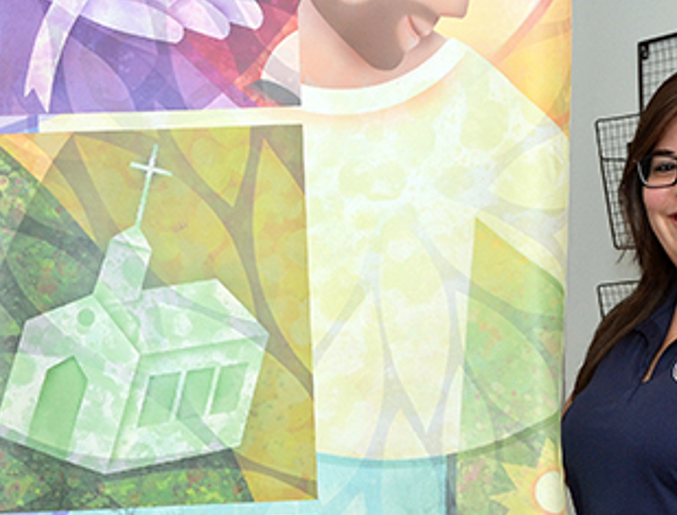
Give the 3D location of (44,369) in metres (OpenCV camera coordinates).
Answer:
(-0.32, 0.12, 1.56)

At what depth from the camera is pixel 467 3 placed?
1657mm

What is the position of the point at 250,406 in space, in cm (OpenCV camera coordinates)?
(-10, 16, 158)

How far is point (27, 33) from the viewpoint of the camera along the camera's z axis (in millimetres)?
1589

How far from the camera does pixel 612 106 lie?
2.98m

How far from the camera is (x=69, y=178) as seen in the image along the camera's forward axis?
159 centimetres

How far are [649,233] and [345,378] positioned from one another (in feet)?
1.30

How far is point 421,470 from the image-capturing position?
1.59 metres

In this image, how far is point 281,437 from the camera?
5.19 ft

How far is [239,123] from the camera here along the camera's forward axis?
1613 millimetres

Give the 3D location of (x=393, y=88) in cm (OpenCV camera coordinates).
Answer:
(6, -19, 163)

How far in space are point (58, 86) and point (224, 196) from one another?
21 cm

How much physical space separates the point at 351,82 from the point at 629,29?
1.46 m

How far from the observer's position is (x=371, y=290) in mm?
1613

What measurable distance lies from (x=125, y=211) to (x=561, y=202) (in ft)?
1.62

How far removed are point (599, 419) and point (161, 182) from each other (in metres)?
0.55

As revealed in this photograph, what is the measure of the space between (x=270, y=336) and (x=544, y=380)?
12.5 inches

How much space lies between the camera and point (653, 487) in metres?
1.48
